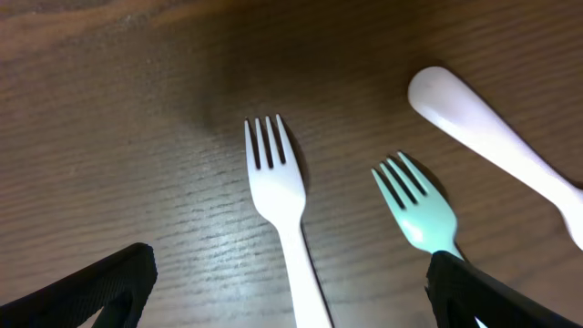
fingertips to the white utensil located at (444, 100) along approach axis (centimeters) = 7
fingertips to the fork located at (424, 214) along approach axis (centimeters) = 5
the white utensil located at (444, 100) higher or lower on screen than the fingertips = higher
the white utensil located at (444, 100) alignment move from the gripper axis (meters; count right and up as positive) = [0.07, 0.04]
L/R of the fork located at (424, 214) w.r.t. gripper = right
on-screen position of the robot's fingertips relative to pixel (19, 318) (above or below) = above
